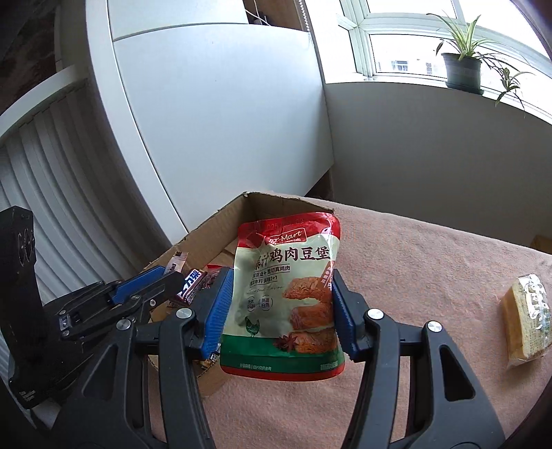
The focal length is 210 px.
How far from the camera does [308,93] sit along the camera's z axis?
0.565 metres

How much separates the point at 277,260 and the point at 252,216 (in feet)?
0.828

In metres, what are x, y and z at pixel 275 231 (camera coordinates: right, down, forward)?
(-0.001, 0.008, 0.131)

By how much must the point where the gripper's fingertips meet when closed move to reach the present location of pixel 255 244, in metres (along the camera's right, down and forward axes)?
(-0.015, -0.021, 0.002)

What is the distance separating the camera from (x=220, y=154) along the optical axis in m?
0.379

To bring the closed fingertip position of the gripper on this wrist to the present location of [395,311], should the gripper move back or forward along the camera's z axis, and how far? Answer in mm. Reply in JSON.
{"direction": "forward", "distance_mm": 60}

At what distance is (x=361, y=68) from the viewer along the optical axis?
1.004m

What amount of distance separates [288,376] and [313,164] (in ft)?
2.133

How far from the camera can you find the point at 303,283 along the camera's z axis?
0.337 ft

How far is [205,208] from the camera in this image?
0.376 meters

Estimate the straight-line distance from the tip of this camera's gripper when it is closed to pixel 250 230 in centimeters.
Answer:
3.6

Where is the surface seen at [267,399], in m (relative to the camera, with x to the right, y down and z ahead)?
(-0.009, 0.169, 0.145)

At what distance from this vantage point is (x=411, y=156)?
0.584 m

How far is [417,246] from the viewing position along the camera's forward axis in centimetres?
24.8

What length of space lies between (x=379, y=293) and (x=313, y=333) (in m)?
0.164

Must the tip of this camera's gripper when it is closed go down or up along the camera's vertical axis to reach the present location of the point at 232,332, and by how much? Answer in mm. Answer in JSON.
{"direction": "down", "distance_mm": 26}

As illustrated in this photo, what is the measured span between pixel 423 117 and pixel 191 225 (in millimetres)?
699

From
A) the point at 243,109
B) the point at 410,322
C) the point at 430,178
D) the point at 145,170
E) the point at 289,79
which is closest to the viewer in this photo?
the point at 410,322

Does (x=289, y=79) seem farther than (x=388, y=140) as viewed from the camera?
No

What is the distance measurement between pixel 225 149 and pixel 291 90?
0.278m

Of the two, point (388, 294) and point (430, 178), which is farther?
point (430, 178)

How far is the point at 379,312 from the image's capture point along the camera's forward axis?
75mm

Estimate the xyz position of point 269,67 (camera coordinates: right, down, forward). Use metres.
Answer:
(-0.017, -0.363, 0.418)

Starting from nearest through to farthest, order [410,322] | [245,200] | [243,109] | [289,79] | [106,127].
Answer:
[410,322] → [106,127] → [245,200] → [243,109] → [289,79]

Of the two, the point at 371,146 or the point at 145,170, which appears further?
the point at 371,146

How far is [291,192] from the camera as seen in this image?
59.8cm

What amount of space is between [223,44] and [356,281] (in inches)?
18.33
